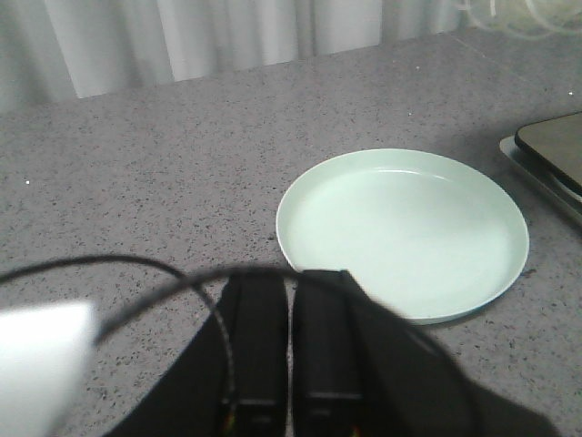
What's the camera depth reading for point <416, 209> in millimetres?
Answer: 367 millimeters.
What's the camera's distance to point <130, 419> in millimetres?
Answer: 61 millimeters.
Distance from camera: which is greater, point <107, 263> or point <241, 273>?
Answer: Point <107, 263>.
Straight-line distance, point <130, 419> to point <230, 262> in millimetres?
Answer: 283 millimeters.
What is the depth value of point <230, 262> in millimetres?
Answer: 343 millimeters.
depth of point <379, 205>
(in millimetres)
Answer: 376 millimeters.
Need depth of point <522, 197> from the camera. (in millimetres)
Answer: 374 millimeters.
